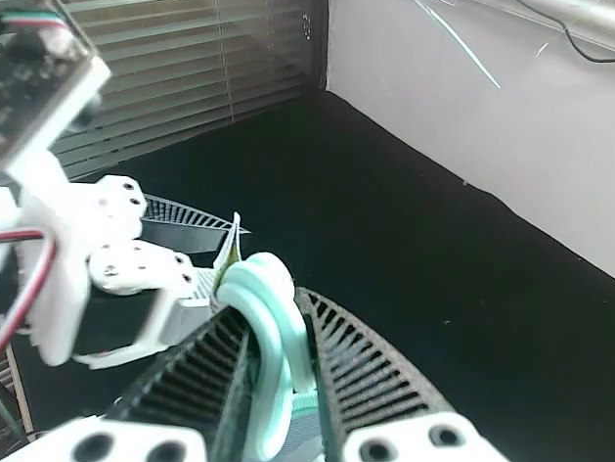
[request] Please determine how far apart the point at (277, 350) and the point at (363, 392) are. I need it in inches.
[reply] Roughly 1 in.
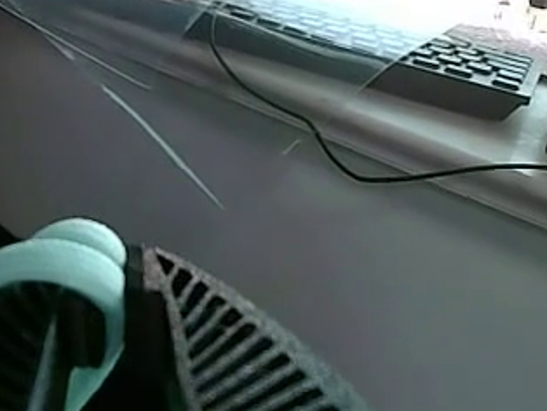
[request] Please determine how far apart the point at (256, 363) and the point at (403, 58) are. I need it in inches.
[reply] Roughly 17 in.
